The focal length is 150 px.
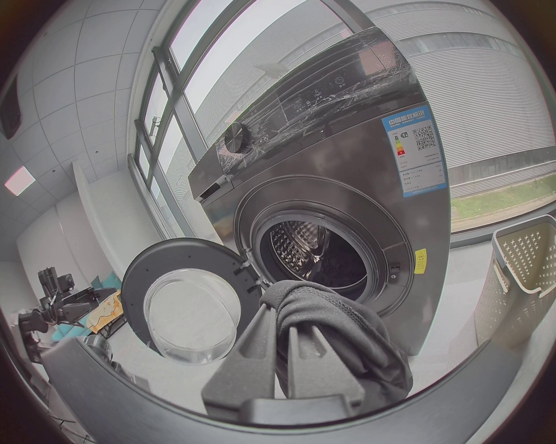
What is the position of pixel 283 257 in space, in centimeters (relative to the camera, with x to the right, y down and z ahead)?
(1.9, 12.7, 52.0)

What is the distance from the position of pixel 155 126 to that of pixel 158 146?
1.113 ft

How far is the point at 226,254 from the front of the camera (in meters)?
0.417

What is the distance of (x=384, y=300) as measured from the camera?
0.268m

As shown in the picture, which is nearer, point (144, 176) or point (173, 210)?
point (173, 210)

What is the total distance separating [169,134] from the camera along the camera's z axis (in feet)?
4.941

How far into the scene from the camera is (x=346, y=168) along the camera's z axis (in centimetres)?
19.9

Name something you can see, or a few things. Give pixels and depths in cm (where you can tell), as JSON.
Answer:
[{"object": "basket", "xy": [521, 278]}, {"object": "drum", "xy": [316, 257], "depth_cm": 68.1}, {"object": "garment", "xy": [341, 335]}]

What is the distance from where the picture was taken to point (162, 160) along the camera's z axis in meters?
1.907

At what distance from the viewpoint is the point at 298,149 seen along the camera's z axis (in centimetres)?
21.9

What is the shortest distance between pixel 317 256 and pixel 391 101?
64.0cm

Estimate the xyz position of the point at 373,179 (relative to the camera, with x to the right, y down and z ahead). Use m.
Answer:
(0.133, -0.060, 0.186)

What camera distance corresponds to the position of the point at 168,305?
341 millimetres

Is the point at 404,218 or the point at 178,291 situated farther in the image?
the point at 178,291

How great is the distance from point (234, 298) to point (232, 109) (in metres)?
1.218

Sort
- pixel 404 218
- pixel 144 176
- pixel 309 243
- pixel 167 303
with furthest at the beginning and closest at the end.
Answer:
pixel 144 176
pixel 309 243
pixel 167 303
pixel 404 218

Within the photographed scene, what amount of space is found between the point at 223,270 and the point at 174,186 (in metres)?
2.283

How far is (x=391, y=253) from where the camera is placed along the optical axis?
221 mm
